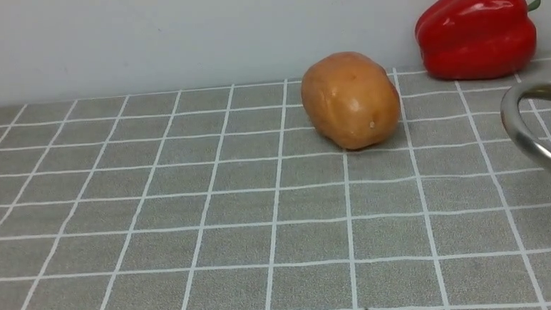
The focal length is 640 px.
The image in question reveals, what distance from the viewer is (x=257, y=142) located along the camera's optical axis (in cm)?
46.8

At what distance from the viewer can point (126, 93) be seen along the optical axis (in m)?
0.568

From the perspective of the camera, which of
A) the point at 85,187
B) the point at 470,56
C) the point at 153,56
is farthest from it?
the point at 153,56

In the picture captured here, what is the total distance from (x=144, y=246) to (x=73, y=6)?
0.783 feet

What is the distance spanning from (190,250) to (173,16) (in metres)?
0.231

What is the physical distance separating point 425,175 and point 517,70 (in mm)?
158

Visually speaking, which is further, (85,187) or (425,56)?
(425,56)

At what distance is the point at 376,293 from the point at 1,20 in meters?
0.385

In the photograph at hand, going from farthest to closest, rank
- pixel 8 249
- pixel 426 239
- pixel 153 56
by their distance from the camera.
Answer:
pixel 153 56 > pixel 8 249 > pixel 426 239

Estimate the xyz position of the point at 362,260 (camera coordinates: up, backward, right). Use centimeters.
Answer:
(-5.8, -35.2, 4.8)

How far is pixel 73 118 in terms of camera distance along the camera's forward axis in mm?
531

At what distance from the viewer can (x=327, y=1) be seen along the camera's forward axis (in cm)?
52.4

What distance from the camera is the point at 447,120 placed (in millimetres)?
466

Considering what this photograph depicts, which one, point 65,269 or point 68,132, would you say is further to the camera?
point 68,132

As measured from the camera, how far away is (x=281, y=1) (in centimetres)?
52.4

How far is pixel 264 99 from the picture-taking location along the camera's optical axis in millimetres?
522

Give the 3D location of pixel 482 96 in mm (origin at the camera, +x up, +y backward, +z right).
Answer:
(43, -488, 155)

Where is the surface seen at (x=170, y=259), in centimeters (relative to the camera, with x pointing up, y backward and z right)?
(-6.0, -36.9, -6.1)

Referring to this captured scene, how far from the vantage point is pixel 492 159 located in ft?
1.369

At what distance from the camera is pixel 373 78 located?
43.0 centimetres

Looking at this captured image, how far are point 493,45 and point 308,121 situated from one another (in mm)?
149

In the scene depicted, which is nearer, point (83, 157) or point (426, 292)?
point (426, 292)

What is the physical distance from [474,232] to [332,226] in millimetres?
80
